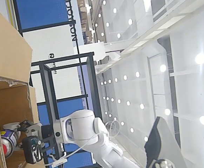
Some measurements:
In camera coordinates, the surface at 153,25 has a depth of 5.3 metres.
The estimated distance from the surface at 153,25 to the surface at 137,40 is 0.6 metres.
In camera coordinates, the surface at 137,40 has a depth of 5.7 metres.
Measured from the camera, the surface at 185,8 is 4.7 metres away.
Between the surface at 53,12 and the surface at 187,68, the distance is 3.8 metres.
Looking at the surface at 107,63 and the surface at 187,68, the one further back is the surface at 107,63.
